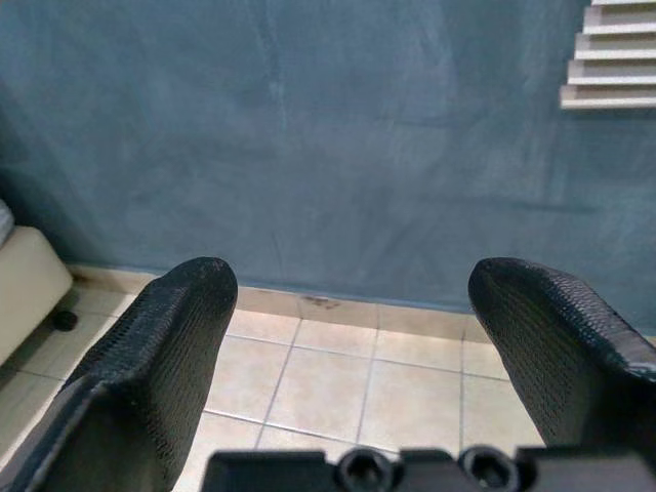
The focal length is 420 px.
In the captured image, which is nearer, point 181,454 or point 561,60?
point 181,454

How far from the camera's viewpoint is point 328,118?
637 mm

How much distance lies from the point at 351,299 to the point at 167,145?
0.483 metres

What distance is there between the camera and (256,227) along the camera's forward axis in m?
0.844

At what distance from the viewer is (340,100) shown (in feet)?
2.007

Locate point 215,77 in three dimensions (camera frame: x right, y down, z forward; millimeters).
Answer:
(-173, -254, 639)

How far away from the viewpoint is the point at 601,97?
0.493 m

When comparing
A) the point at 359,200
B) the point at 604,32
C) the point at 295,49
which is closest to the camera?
the point at 604,32

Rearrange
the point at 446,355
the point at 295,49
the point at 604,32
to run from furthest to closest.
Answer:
the point at 446,355 → the point at 295,49 → the point at 604,32

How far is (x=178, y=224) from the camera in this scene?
2.941 ft

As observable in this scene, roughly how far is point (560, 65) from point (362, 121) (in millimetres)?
263

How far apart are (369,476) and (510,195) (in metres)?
0.663

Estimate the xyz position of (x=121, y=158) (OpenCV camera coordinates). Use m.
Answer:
(-0.406, -0.165, 0.815)

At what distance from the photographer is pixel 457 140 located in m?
0.608

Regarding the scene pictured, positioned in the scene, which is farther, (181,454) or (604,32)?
(604,32)

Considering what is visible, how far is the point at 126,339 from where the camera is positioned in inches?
2.49

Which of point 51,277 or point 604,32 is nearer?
point 604,32

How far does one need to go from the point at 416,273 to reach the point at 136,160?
588 millimetres

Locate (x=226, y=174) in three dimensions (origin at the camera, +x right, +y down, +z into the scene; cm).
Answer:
(-19.0, -12.6, 77.2)

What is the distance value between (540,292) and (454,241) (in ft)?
2.269

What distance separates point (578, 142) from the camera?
0.565 metres

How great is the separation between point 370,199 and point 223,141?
272mm

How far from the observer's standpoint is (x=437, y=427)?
787 millimetres
